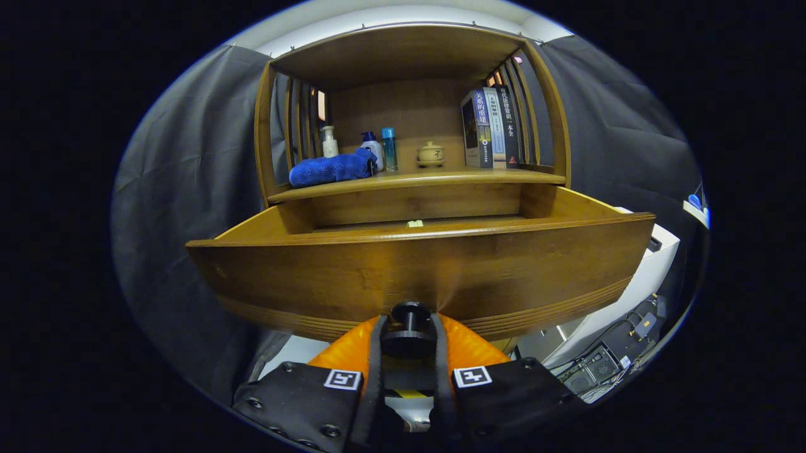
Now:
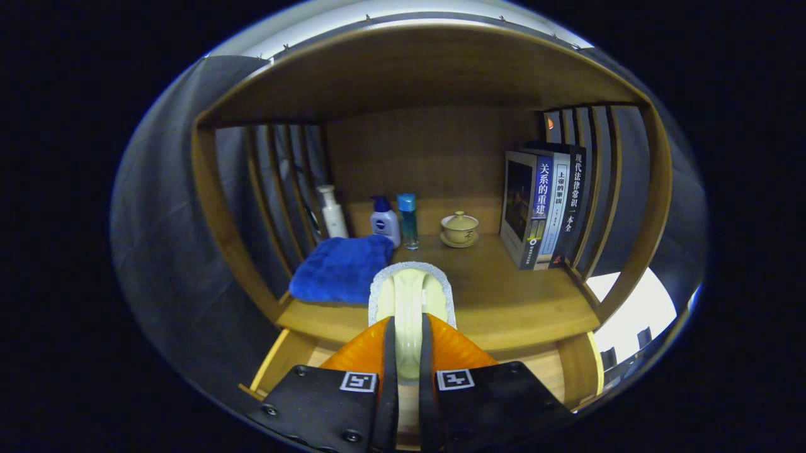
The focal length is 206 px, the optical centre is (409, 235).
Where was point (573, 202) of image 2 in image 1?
[507, 116]
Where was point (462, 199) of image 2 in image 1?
[431, 137]
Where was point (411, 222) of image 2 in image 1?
[392, 150]
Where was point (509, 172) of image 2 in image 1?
[463, 116]
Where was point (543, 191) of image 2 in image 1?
[481, 108]
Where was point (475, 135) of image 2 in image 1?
[436, 96]
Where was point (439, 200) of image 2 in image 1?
[413, 139]
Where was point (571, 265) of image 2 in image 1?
[525, 163]
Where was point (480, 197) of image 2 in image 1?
[446, 136]
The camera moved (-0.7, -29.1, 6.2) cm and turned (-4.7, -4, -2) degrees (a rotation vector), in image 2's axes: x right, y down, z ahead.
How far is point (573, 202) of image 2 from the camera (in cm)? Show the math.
In image 1: (507, 116)
Lens distortion: too large to triangulate
Depth ≈ 27.1 cm
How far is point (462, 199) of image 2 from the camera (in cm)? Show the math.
In image 1: (431, 137)
Lens distortion: too large to triangulate
Depth ≈ 48.6 cm
